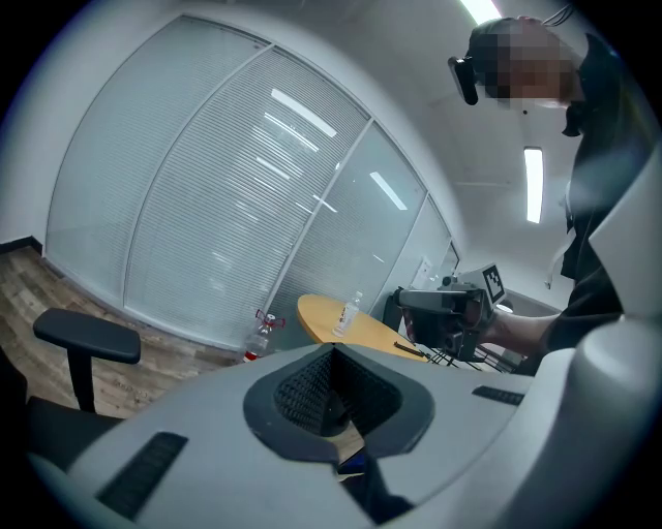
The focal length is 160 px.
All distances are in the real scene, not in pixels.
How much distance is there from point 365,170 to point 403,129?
84.1cm

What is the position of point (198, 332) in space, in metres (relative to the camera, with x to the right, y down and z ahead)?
(-1.057, 0.504, 0.954)

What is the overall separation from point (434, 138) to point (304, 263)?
93.37 inches

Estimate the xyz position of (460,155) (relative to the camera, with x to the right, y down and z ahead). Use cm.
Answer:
(184.8, -163.4, 158.8)

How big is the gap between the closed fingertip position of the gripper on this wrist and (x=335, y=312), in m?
0.970

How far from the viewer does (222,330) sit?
1.052 m

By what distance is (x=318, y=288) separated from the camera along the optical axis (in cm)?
135.4

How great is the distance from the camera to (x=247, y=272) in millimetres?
1058

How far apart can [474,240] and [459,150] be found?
1746mm

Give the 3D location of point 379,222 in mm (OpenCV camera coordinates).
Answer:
(457, -451, 1479)

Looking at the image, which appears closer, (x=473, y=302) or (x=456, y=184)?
(x=473, y=302)

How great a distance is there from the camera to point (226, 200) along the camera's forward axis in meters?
0.868

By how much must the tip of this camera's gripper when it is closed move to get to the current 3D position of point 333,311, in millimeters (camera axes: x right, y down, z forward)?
(-3, 246, 943)

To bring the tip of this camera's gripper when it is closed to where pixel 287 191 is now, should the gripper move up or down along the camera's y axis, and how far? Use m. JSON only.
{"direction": "up", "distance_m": 0.608}

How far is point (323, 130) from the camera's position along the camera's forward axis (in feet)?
3.347

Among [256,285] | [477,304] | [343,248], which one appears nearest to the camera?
[477,304]

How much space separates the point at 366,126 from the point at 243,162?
1150 millimetres

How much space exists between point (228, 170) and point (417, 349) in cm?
181.2

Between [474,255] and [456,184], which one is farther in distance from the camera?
[474,255]

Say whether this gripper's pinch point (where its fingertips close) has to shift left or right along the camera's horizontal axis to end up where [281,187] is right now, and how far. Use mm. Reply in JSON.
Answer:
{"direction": "left", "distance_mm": 372}

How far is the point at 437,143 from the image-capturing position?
1.571 meters

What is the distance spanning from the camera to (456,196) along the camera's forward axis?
2.082 metres

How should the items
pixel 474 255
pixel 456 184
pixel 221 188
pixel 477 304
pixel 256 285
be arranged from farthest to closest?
pixel 474 255 > pixel 456 184 > pixel 256 285 > pixel 221 188 > pixel 477 304

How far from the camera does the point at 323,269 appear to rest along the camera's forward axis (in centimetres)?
132.8

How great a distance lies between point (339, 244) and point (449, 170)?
7.271ft

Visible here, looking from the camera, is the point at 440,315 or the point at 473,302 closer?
the point at 473,302

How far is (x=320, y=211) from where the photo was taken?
1.189 m
